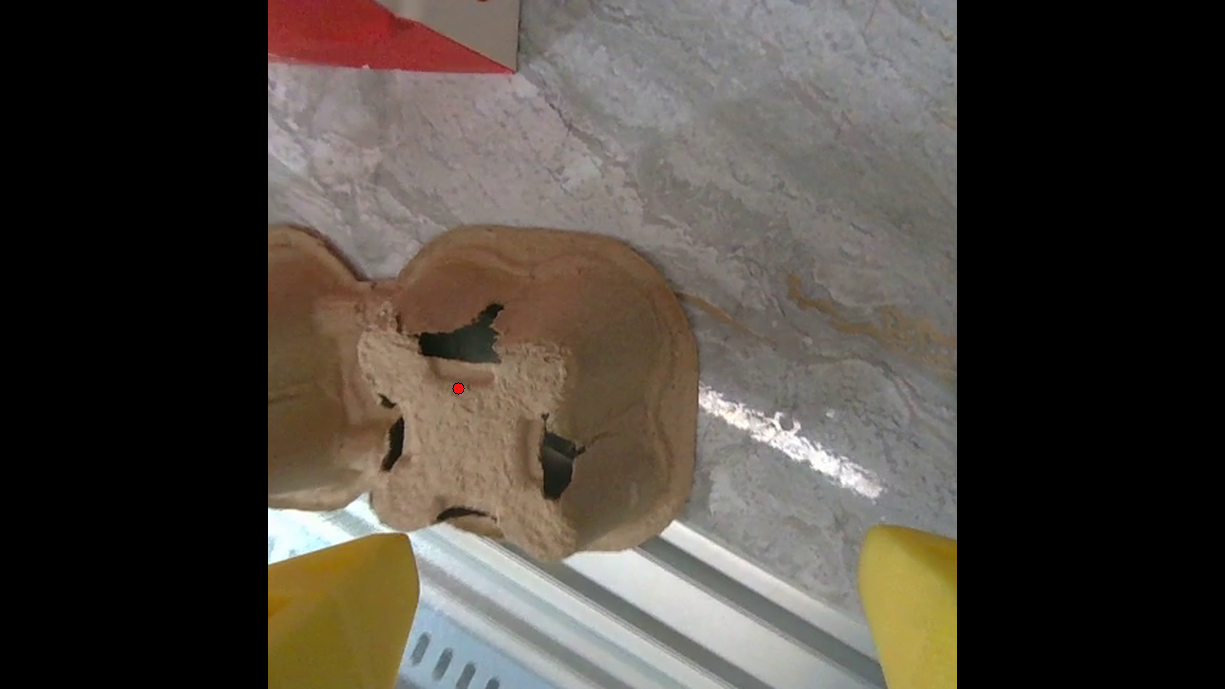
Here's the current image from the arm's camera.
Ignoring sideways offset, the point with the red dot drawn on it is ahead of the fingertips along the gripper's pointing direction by 54 millimeters.
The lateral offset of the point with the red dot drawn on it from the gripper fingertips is 44 millimeters left.
